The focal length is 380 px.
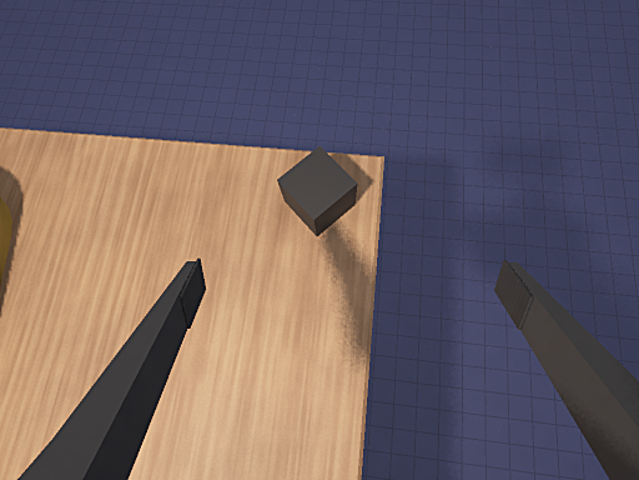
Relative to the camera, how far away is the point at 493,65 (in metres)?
1.141

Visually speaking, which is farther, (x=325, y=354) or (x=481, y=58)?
(x=481, y=58)

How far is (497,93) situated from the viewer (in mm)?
1113

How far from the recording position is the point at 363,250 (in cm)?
21.8

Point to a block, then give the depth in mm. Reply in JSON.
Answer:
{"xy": [318, 190], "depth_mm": 197}

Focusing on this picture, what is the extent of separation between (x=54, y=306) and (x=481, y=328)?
916mm

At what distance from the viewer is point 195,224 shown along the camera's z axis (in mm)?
228

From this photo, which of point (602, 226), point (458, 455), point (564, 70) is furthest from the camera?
point (564, 70)

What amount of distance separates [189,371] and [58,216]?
12.8cm

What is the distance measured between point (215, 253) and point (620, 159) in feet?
4.018

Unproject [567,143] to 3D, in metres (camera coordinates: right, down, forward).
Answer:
(0.693, -0.270, 1.057)

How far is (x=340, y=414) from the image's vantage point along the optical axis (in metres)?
0.194

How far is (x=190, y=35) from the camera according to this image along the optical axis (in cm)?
123.0

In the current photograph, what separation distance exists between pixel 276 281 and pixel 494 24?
52.14 inches

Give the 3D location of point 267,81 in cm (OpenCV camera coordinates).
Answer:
(-16.0, -48.6, 116.4)

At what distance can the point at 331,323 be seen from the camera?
0.680ft

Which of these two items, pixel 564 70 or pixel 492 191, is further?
pixel 564 70

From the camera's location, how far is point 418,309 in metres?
0.948
